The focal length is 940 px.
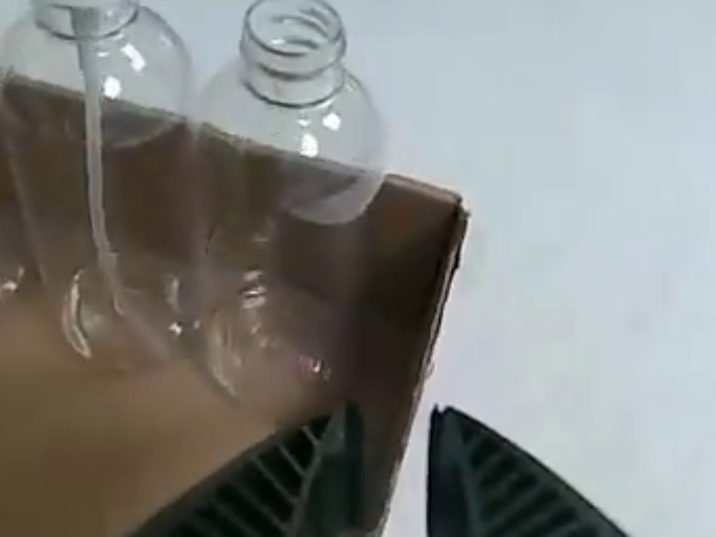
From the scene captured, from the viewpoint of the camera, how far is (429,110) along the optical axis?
1.180 feet

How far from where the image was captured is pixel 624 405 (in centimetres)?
27.8

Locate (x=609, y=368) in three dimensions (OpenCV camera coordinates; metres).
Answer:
(0.078, 0.031, 0.287)

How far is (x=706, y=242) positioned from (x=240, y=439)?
6.99 inches

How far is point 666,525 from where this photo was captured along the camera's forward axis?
0.831 feet

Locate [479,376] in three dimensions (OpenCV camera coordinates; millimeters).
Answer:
(37, 32, 281)

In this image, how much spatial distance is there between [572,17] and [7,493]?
293 mm

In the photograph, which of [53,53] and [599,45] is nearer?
[53,53]

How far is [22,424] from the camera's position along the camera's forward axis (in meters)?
0.259

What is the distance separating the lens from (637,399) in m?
0.280

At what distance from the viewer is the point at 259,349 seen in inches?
10.93

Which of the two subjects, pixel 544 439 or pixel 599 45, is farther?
pixel 599 45

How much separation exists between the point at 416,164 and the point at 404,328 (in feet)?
0.269

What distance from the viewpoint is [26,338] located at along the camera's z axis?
275 mm

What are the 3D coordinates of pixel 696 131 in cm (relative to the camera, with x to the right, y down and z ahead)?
(13.2, -5.4, 36.5)

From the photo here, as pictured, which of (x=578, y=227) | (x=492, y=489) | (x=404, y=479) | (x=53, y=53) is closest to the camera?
(x=492, y=489)

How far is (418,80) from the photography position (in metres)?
0.371

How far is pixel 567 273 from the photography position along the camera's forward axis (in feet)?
1.021

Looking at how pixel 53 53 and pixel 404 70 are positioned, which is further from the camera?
pixel 404 70

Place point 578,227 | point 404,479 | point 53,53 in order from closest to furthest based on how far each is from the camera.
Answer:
point 53,53, point 404,479, point 578,227

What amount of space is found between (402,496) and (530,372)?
6.0 centimetres

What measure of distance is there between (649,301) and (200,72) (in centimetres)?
18.4
